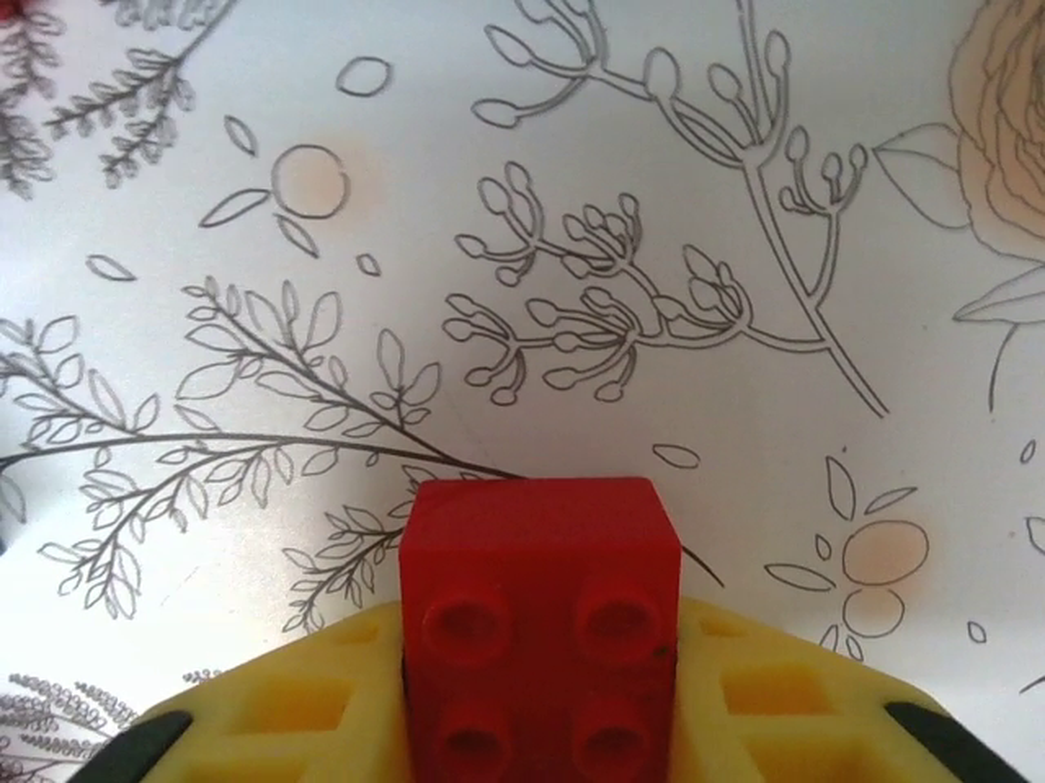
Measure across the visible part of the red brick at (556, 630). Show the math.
True size: about 3.1 cm
Opposite edges: (404, 630), (676, 630)
Apparent size = 676 - 404 = 272 px
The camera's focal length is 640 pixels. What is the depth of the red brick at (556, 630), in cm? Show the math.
Distance from the camera = focal length * true size / apparent size = 640 * 3.1 / 272 = 7.3 cm
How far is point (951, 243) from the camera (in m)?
0.081
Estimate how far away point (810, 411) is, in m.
0.086
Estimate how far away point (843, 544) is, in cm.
9.2
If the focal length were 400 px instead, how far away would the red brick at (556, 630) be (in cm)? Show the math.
Distance from the camera = focal length * true size / apparent size = 400 * 3.1 / 272 = 4.6 cm
